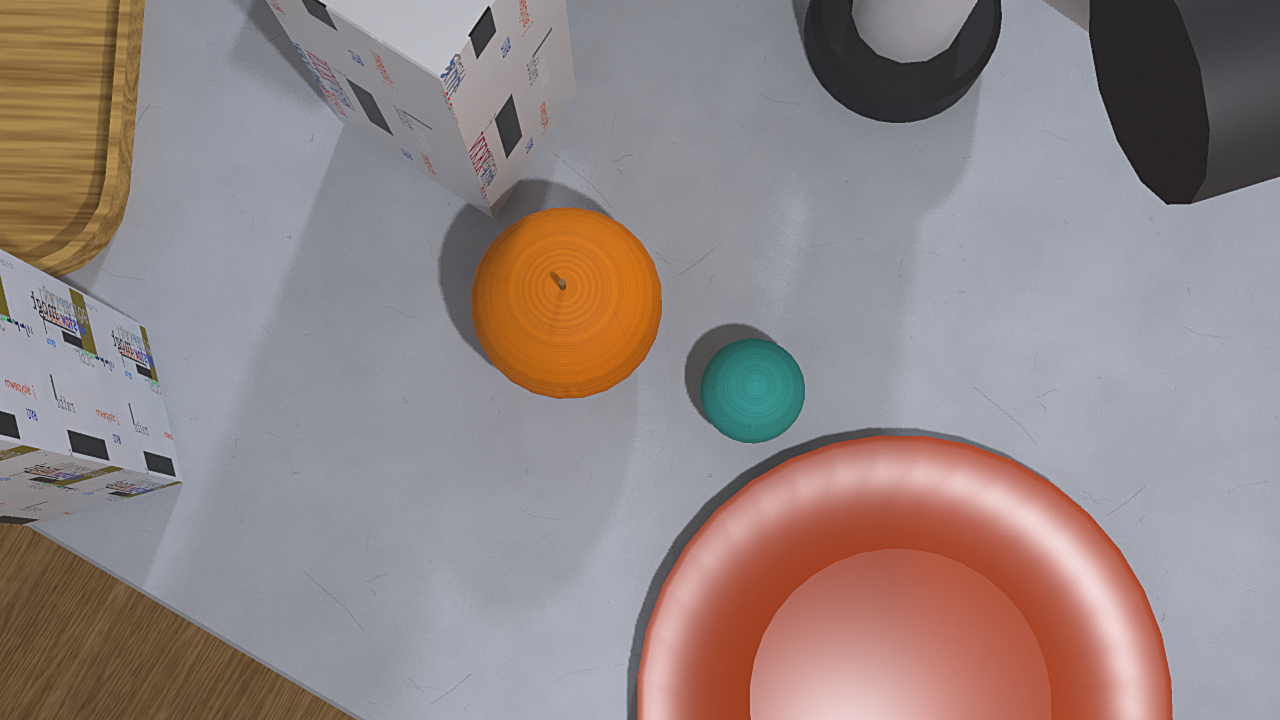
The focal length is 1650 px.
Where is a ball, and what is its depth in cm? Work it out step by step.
Location: (752, 390)
Opposite edges: (700, 390), (804, 390)
Size in pixels = 804 - 700 = 104 px
Actual size: about 4.2 cm
Distance = focal length * actual size / size in pixels = 1650 * 4.2 / 104 = 66.6 cm
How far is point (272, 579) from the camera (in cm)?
68.1
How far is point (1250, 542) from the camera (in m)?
0.68
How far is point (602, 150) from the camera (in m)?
0.71
